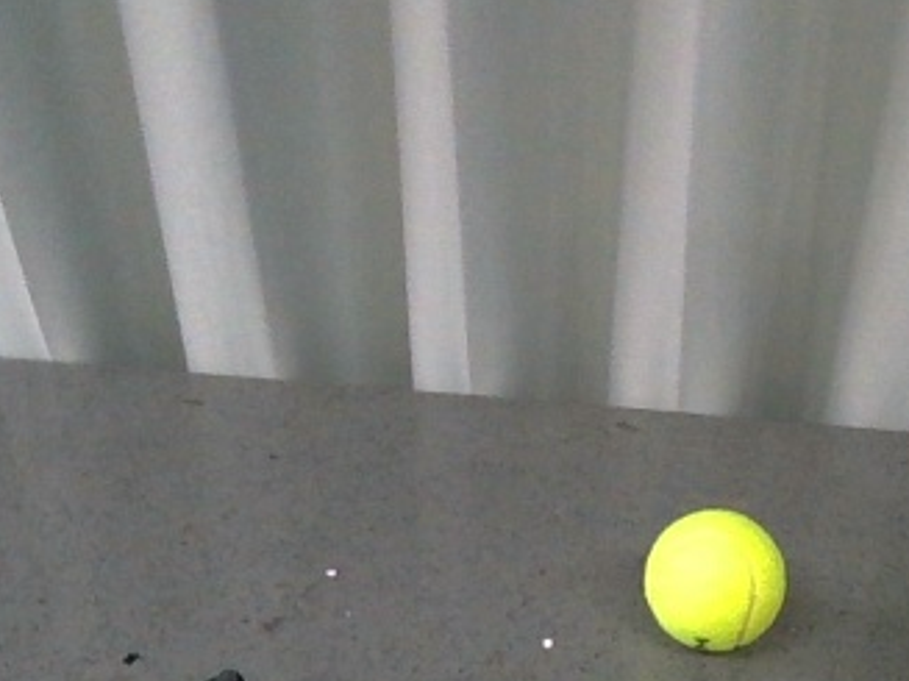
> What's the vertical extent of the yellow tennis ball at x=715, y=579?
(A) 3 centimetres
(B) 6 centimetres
(B) 6 centimetres
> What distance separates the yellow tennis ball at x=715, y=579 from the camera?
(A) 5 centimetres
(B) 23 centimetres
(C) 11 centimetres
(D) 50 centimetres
(D) 50 centimetres
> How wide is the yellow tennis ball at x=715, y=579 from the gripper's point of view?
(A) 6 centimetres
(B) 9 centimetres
(A) 6 centimetres
